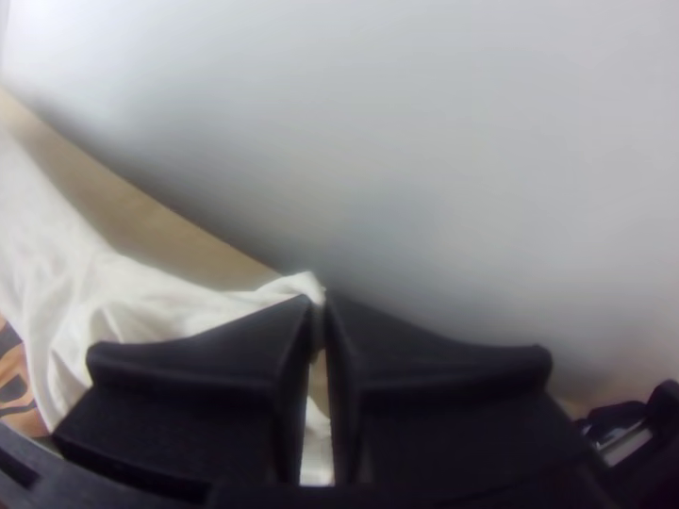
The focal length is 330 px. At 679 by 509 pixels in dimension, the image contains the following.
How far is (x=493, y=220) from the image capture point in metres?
0.286

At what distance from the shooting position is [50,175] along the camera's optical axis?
21.3cm

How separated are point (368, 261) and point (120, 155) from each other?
395 mm

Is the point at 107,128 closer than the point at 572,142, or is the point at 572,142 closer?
the point at 572,142

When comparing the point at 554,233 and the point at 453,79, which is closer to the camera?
the point at 453,79

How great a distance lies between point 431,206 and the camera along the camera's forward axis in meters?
0.299

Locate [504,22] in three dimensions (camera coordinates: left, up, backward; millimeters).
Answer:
(-138, 181, -185)

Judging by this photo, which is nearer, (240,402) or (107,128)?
(240,402)

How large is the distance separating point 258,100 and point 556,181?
30.0 centimetres

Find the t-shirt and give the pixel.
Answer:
[84, 282]

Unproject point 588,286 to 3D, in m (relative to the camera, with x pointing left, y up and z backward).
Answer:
(-0.284, -0.046, -0.288)

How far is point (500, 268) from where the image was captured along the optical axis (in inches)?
12.23

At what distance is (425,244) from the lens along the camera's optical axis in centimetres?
32.3

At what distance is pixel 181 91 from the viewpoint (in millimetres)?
307

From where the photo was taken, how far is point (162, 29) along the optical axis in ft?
0.874

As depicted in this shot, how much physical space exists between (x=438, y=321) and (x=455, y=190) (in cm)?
16.7

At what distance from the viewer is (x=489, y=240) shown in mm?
298

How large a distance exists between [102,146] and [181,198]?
0.194 meters
